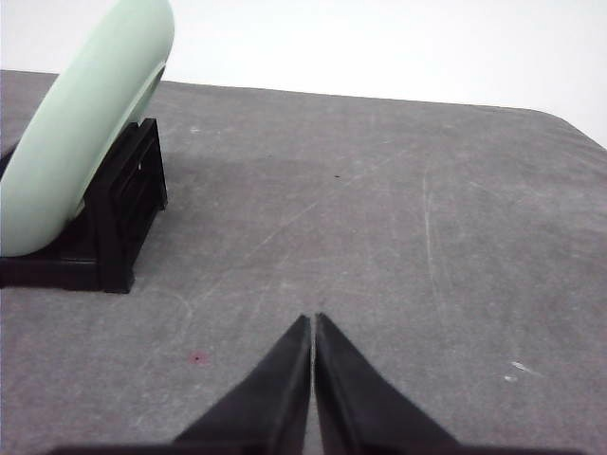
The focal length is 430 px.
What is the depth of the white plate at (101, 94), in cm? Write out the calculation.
Real size: about 4.1 cm
Edge pixels: (43, 100), (110, 145)
Size in pixels = sqrt((110 - 43)^2 + (145 - 100)^2) = 81 px
Depth = focal length * real size / size in pixels = 430 * 4.1 / 81 = 21.8 cm
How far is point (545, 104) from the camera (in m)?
0.707
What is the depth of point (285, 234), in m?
0.361
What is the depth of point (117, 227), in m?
0.266
